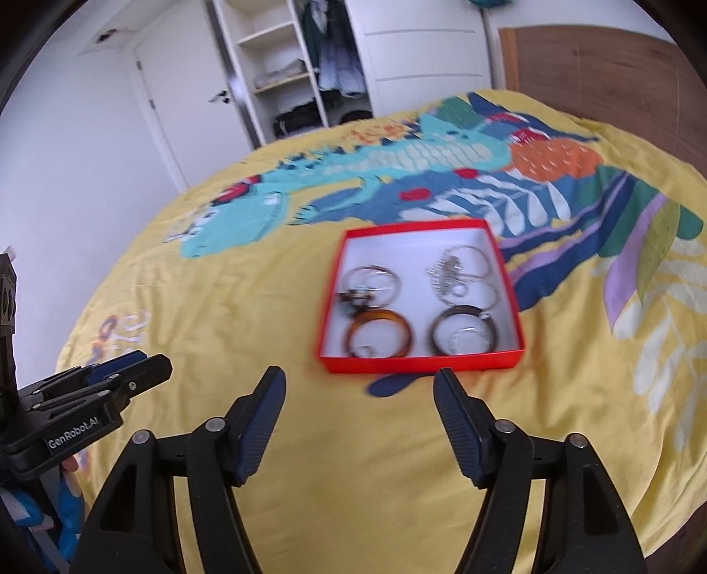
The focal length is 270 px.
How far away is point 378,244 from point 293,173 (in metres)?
0.491

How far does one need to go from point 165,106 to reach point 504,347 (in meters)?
2.669

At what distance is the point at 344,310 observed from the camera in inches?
13.01

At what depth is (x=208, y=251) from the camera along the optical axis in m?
0.534

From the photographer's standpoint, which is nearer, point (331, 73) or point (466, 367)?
point (466, 367)

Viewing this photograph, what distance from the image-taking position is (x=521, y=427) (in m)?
0.195

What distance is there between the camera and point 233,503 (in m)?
0.045

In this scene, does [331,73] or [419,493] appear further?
[331,73]

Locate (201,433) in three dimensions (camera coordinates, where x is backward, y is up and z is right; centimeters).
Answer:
(-6.3, -3.9, -4.6)

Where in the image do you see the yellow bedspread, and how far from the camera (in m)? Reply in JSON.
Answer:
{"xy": [221, 309], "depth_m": 0.395}

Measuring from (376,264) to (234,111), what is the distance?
1.941 m

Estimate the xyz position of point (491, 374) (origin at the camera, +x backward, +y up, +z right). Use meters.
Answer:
(-0.236, -0.071, 0.127)

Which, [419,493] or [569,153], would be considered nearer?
[419,493]

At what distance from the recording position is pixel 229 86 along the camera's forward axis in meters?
1.303

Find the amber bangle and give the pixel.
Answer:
(380, 338)

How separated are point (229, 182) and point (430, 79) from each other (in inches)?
46.91

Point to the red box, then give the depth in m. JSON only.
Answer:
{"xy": [332, 283], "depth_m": 0.324}

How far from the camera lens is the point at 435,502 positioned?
0.170 m

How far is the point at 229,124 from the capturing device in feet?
5.044

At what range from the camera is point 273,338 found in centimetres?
33.3
